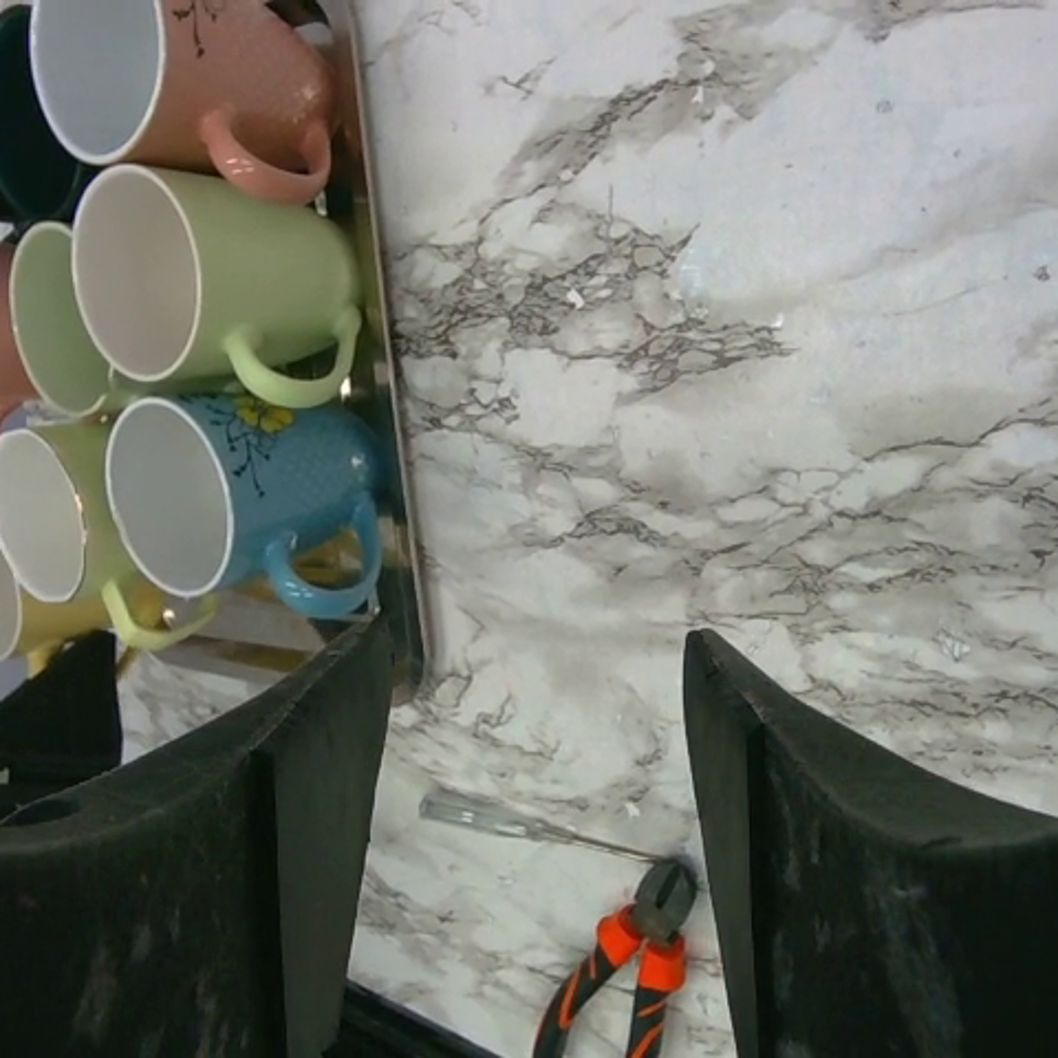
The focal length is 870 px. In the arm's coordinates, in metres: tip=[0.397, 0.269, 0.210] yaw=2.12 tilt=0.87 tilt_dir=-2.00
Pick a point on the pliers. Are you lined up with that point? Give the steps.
Pliers: pixel (651, 924)
Spot straight below the gripper: (853, 502)
Gap right in the picture ≈ -0.076 m
Gap up in the picture ≈ -0.189 m
Picture right, in the arm's axes = (cos(yaw), sin(yaw)) = (cos(2.12), sin(2.12)) = (-0.522, 0.853)
Picture up, in the arm's axes = (-sin(yaw), cos(yaw)) = (-0.853, -0.522)
Move = gap right * picture right + gap up * picture up = -0.076 * (-0.522, 0.853) + (-0.189) * (-0.853, -0.522) = (0.201, 0.034) m
Target = tip + move = (0.397, 0.269) + (0.201, 0.034) = (0.598, 0.303) m
Length of the move = sqrt(0.201^2 + 0.034^2) = 0.204 m
Lined up (within 0.02 m)? 0.204 >= 0.02, so no
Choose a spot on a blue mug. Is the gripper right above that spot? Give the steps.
Blue mug: pixel (230, 486)
Spot straight below the gripper: (853, 502)
Gap right in the picture ≈ -0.205 m
Gap up in the picture ≈ 0.007 m
Picture right, in the arm's axes = (cos(yaw), sin(yaw)) = (cos(2.12), sin(2.12)) = (-0.522, 0.853)
Picture up, in the arm's axes = (-sin(yaw), cos(yaw)) = (-0.853, -0.522)
Move = gap right * picture right + gap up * picture up = -0.205 * (-0.522, 0.853) + 0.007 * (-0.853, -0.522) = (0.101, -0.179) m
Target = tip + move = (0.397, 0.269) + (0.101, -0.179) = (0.498, 0.090) m
Length of the move = sqrt(0.101^2 + (-0.179)^2) = 0.206 m
Lined up (within 0.02 m)? 0.206 >= 0.02, so no
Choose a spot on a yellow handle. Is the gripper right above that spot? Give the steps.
Yellow handle: pixel (283, 391)
Spot straight below the gripper: (853, 502)
Gap right in the picture ≈ -0.193 m
Gap up in the picture ≈ 0.042 m
Picture right, in the arm's axes = (cos(yaw), sin(yaw)) = (cos(2.12), sin(2.12)) = (-0.522, 0.853)
Picture up, in the arm's axes = (-sin(yaw), cos(yaw)) = (-0.853, -0.522)
Move = gap right * picture right + gap up * picture up = -0.193 * (-0.522, 0.853) + 0.042 * (-0.853, -0.522) = (0.065, -0.187) m
Target = tip + move = (0.397, 0.269) + (0.065, -0.187) = (0.462, 0.082) m
Length of the move = sqrt(0.065^2 + (-0.187)^2) = 0.198 m
Lined up (within 0.02 m)? 0.198 >= 0.02, so no
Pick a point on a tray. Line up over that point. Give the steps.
Tray: pixel (258, 638)
Spot straight below the gripper: (853, 502)
Gap right in the picture ≈ -0.340 m
Gap up in the picture ≈ -0.102 m
Picture right, in the arm's axes = (cos(yaw), sin(yaw)) = (cos(2.12), sin(2.12)) = (-0.522, 0.853)
Picture up, in the arm's axes = (-sin(yaw), cos(yaw)) = (-0.853, -0.522)
Move = gap right * picture right + gap up * picture up = -0.340 * (-0.522, 0.853) + (-0.102) * (-0.853, -0.522) = (0.264, -0.237) m
Target = tip + move = (0.397, 0.269) + (0.264, -0.237) = (0.661, 0.032) m
Length of the move = sqrt(0.264^2 + (-0.237)^2) = 0.355 m
Lined up before the move (within 0.02 m)? 0.355 >= 0.02, so no
